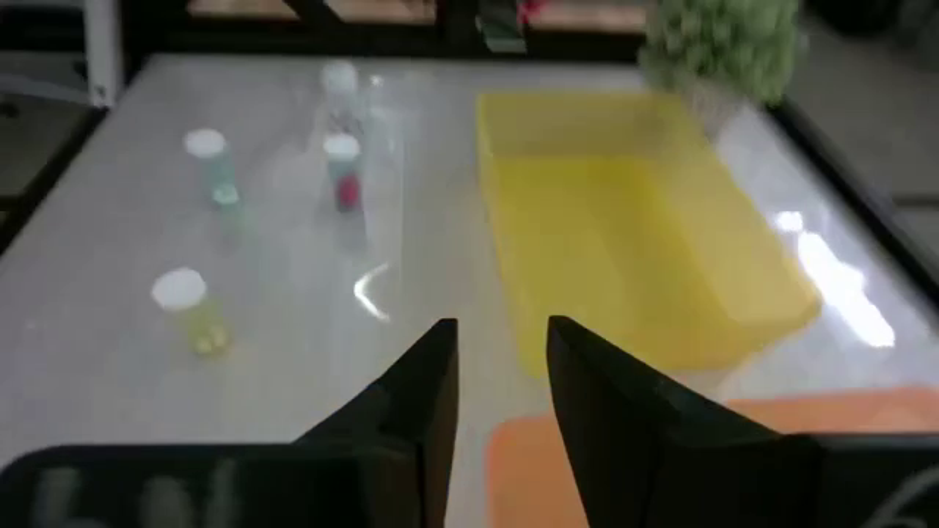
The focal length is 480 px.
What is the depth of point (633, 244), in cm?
41.8
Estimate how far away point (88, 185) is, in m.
0.440
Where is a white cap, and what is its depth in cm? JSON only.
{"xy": [178, 292], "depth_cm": 28.9}
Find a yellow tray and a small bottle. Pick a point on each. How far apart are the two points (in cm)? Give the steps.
Yellow tray: pixel (640, 250), depth ≈ 41.3 cm
Small bottle: pixel (207, 145), depth ≈ 38.2 cm
Gap in the image plane ≈ 37.1 cm
Depth gap = 41.3 - 38.2 = 3.1 cm
Distance = √(gap in the image plane² + depth gap²) = √(37.1² + 3.1²) = 37.2 cm
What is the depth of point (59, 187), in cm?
43.8
